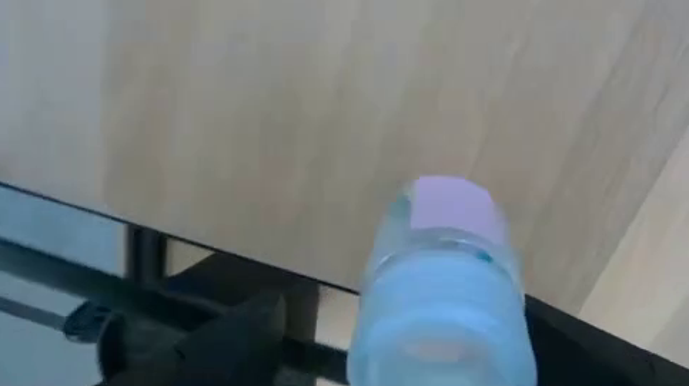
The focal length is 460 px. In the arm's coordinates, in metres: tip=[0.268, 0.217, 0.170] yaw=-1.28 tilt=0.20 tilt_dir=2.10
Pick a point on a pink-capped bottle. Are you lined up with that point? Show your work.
Pink-capped bottle: at (444, 316)
Going straight down, the gripper lands at: (397, 315)
Gap right in the image: about 0.011 m
Gap up in the image: about 0.024 m
Image right, in the arm's axes = (cos(yaw), sin(yaw)) = (cos(-1.28), sin(-1.28)) = (0.287, -0.958)
Image up, in the arm's axes = (-sin(yaw), cos(yaw)) = (0.958, 0.287)
Move = gap right * image right + gap up * image up = 0.011 * (0.287, -0.958) + 0.024 * (0.958, 0.287) = (0.026, -0.004) m
Goal = tip + move = (0.268, 0.217) + (0.026, -0.004) = (0.294, 0.213) m
Length of the move = sqrt(0.026^2 + (-0.004)^2) = 0.026 m
Lined up (within 0.02 m)? 0.026 >= 0.02, so no
